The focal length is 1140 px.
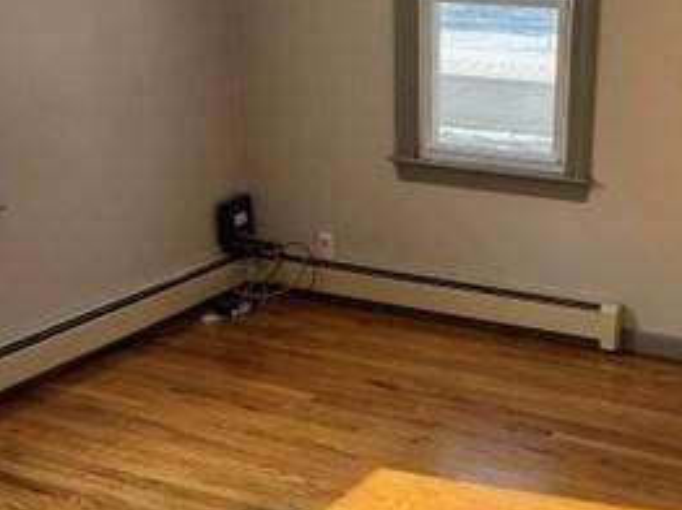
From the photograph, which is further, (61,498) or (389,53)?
(389,53)

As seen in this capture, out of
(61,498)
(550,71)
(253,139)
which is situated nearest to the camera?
(61,498)

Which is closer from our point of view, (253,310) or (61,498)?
(61,498)

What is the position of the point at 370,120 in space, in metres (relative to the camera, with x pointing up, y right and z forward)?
(0.56, 0.13, 4.89)

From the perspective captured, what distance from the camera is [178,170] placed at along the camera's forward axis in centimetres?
494

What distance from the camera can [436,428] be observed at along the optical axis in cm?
391

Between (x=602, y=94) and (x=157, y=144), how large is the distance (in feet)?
5.95

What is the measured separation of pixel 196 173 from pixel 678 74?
6.86 feet

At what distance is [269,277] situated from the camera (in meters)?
5.35

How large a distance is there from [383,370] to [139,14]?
168 cm

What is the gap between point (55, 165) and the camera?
438cm

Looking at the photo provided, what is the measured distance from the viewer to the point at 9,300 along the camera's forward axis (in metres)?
4.28

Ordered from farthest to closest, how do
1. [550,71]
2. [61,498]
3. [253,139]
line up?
1. [253,139]
2. [550,71]
3. [61,498]

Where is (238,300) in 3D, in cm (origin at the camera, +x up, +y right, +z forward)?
(-21, -45, 519)

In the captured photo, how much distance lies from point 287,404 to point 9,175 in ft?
4.12

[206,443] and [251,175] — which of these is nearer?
[206,443]

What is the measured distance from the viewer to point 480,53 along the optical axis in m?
4.61

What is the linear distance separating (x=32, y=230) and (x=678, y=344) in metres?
2.48

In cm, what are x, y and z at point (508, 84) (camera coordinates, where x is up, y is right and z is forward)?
(68, 68, 456)

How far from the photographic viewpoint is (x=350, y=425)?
395 centimetres

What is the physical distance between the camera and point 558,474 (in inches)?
140

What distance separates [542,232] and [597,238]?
0.78 feet

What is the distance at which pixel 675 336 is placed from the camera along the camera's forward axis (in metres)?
4.39
